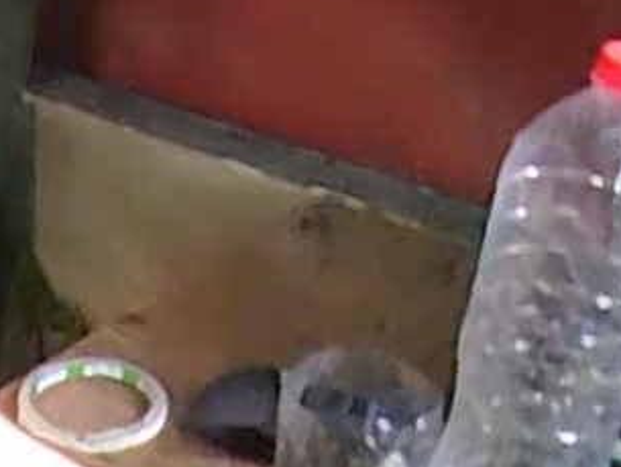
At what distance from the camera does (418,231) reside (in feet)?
3.66

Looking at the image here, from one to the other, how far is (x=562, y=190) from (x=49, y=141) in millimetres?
744

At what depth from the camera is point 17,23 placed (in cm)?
117.1

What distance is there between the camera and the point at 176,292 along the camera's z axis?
1157 millimetres

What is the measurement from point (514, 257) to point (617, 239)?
0.08m

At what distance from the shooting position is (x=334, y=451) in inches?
27.59

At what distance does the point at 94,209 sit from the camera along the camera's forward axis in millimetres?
1212

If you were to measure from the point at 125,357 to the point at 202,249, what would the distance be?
29.5 cm

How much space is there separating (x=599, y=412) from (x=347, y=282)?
1.620ft

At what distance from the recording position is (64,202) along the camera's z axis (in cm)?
124.4

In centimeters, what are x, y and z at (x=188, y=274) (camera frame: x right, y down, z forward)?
(-11.1, 3.7, 115.9)

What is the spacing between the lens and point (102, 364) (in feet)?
2.85

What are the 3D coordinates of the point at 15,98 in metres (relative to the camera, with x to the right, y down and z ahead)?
(-0.281, -0.129, 1.199)

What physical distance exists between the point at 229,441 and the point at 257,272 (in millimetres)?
330

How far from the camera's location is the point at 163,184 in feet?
4.05

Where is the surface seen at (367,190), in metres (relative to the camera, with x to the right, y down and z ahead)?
(0.048, -0.037, 1.164)

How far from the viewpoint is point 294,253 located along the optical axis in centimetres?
112.6
